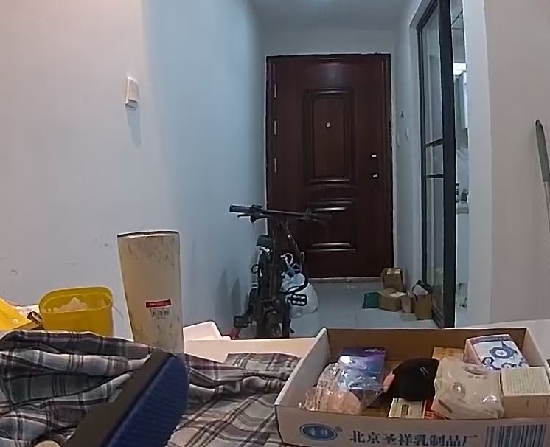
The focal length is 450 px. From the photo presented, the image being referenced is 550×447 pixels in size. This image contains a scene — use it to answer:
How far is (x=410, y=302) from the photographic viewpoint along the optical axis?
312.6 centimetres

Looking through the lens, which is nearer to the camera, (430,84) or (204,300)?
(204,300)

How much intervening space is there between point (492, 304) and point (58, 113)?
1.566 meters

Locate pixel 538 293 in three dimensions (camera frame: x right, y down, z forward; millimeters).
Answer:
(994, 276, 1505)

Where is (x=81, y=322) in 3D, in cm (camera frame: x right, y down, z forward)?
(-23.9, 11.6, 50.5)

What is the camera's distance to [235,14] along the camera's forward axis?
9.373 ft

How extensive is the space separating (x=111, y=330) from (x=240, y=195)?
8.956 feet

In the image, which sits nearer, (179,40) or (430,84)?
(179,40)

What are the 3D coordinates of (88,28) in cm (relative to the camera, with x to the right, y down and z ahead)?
(-54.9, -52.9, 111.2)

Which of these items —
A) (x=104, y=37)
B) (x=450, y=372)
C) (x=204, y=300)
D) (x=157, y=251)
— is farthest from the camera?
(x=204, y=300)

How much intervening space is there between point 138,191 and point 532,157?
4.729ft

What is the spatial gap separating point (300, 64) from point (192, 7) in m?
2.414

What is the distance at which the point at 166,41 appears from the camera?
1713mm

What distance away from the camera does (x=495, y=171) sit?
1.512 meters

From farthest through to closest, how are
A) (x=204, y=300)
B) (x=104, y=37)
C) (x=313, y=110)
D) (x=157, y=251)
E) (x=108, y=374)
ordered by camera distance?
(x=313, y=110)
(x=204, y=300)
(x=104, y=37)
(x=157, y=251)
(x=108, y=374)

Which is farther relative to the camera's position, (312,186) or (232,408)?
(312,186)

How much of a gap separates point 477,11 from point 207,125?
1464mm

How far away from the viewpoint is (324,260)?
4.328 meters

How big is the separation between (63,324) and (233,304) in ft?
8.017

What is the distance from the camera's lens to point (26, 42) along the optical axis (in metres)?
0.854

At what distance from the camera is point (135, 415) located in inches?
3.41

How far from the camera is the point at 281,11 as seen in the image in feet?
12.128

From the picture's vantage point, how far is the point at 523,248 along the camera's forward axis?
59.40 inches
